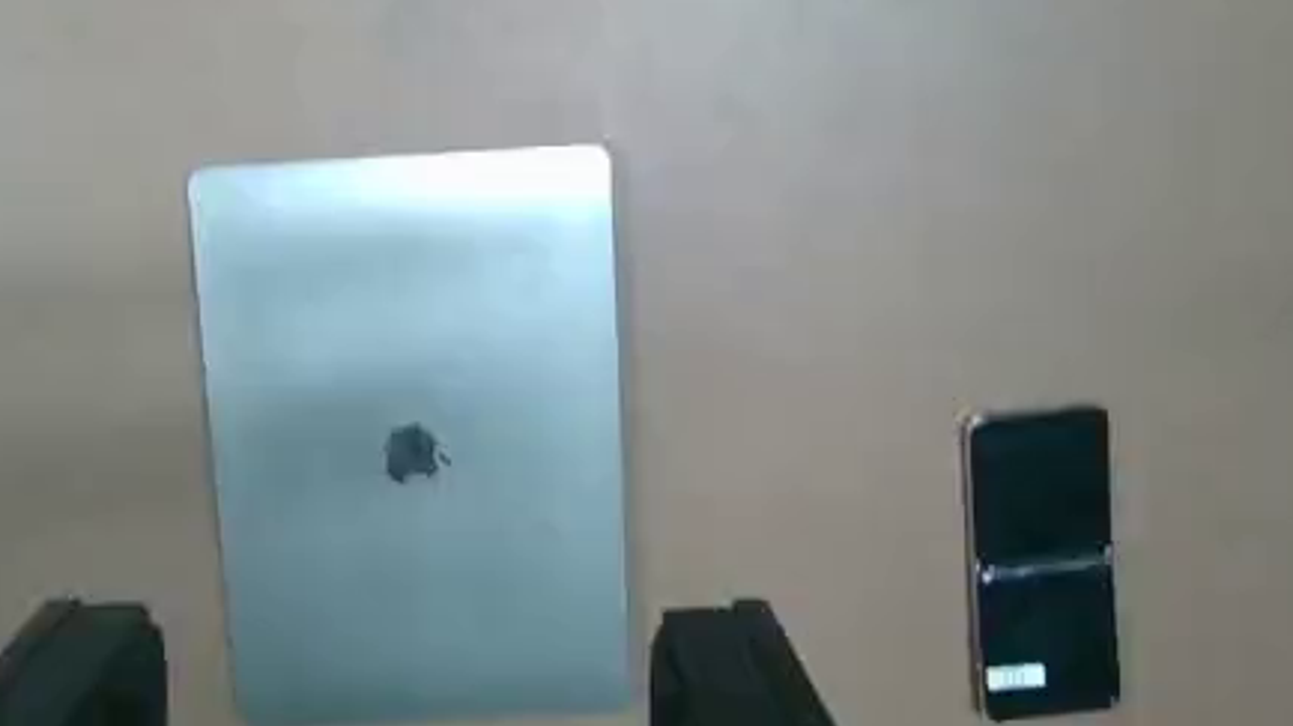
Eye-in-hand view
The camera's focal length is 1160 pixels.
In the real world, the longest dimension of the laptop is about 30.2 cm.
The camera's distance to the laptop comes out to 59.3 cm.
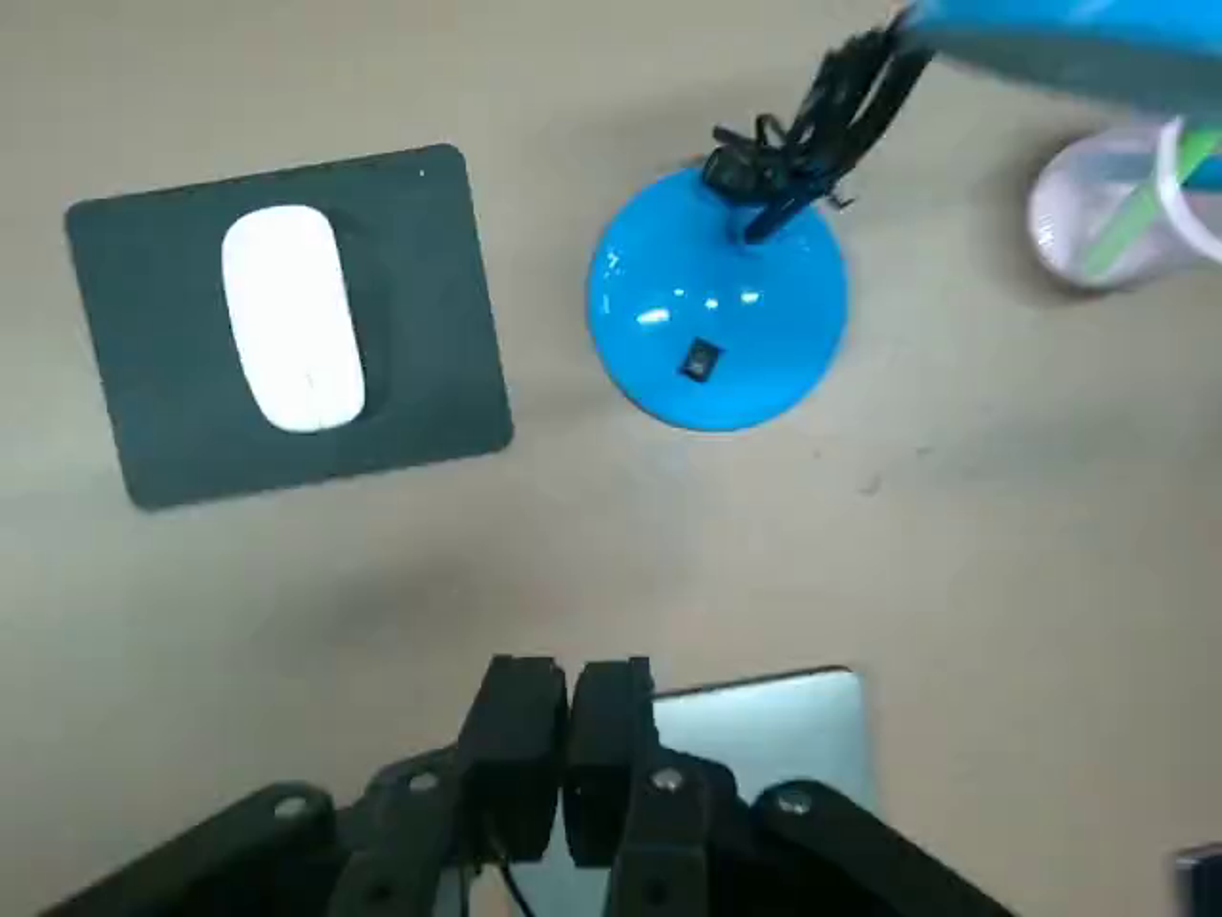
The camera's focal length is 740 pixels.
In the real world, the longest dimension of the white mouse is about 11.0 cm.
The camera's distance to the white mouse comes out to 36.3 cm.
